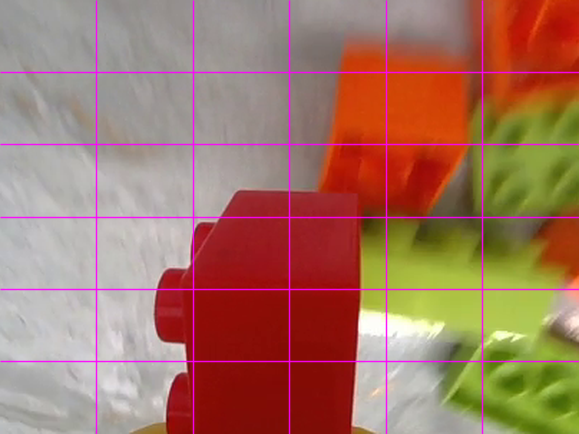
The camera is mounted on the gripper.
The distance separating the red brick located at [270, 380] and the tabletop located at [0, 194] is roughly 14.1 centimetres.
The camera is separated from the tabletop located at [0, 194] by 17.1 centimetres.
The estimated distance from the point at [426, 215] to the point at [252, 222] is 8.4 centimetres.
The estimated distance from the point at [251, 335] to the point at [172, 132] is 11.4 centimetres.
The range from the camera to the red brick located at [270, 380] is 6.4 centimetres.
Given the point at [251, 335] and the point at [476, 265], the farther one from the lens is the point at [476, 265].
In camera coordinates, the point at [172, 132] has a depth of 16.5 centimetres.
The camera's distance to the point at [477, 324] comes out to 14.4 centimetres.
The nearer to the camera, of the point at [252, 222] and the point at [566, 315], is the point at [252, 222].
